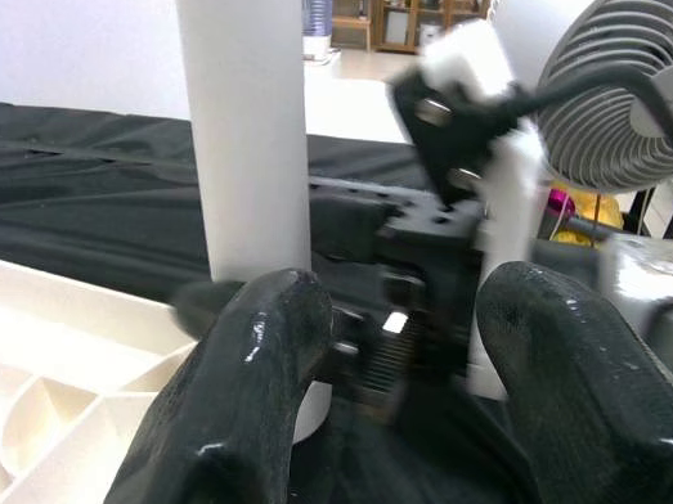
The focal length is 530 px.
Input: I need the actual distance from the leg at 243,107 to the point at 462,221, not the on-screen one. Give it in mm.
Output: ~80 mm
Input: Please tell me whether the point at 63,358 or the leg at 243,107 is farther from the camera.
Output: the point at 63,358
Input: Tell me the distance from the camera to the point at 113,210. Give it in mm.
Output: ~374 mm
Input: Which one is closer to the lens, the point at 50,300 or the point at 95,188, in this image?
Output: the point at 50,300
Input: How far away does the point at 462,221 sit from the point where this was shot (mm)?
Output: ~171 mm
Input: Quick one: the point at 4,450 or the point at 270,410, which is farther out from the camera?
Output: the point at 4,450
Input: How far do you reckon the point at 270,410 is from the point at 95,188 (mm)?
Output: ~388 mm
